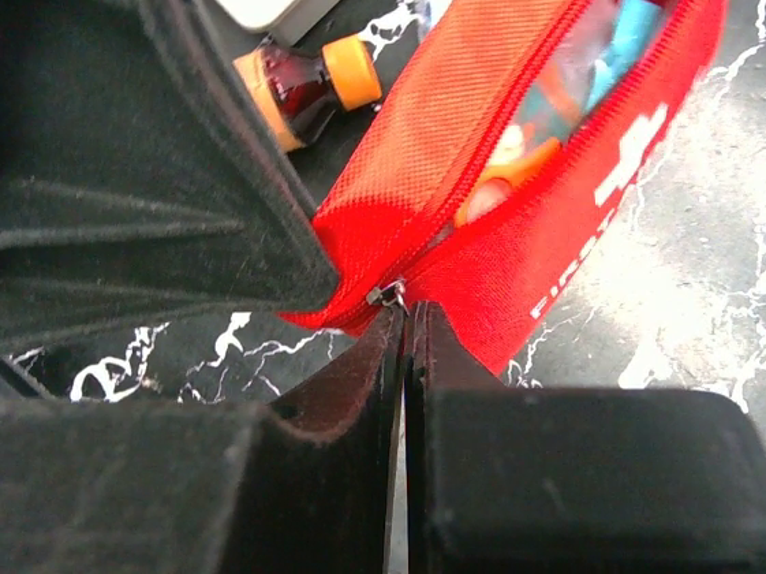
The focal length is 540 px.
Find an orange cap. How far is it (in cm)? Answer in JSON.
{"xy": [347, 58], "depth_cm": 22.1}
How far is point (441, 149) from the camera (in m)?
0.12
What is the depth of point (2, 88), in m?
0.07
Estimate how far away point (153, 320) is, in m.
0.10
